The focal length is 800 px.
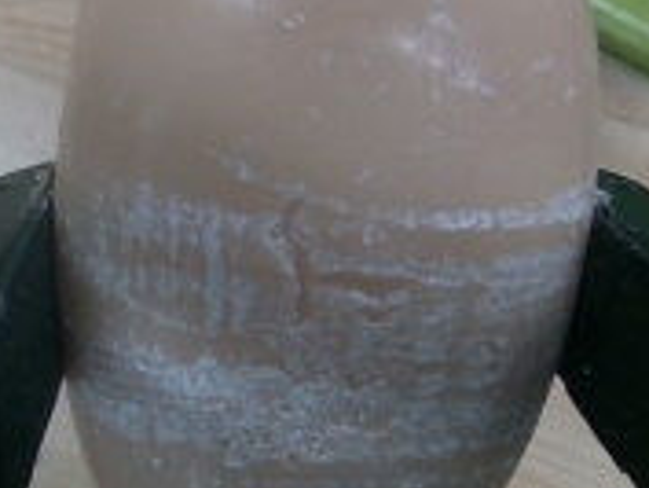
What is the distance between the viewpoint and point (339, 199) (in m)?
0.069

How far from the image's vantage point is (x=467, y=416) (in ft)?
0.265

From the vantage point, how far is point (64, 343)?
8.5 centimetres

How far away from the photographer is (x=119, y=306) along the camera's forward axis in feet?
0.257

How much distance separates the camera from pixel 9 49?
0.457ft

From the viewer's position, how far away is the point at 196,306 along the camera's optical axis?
0.247 ft

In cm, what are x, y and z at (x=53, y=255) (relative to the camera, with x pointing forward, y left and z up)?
(8.2, 2.9, -0.1)

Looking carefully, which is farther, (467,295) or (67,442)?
(67,442)

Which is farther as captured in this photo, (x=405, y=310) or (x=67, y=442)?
(x=67, y=442)

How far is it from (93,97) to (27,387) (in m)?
0.028

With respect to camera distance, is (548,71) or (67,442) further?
(67,442)

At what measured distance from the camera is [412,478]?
82 millimetres

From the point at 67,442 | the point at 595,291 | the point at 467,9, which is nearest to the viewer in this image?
the point at 467,9

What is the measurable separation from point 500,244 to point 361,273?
1.3 centimetres

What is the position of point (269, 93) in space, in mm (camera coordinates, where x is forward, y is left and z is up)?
(66, 5, 13)

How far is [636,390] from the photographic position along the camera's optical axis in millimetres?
82

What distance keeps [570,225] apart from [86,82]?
0.159 feet

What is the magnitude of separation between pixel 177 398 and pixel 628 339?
1.78 inches

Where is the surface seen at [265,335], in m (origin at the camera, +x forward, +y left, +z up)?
(0.075, 0.006, -0.009)

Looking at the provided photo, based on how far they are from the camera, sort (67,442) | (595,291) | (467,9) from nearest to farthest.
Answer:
1. (467,9)
2. (595,291)
3. (67,442)

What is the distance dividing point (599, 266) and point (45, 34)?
0.103m

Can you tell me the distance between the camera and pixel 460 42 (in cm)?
6.7
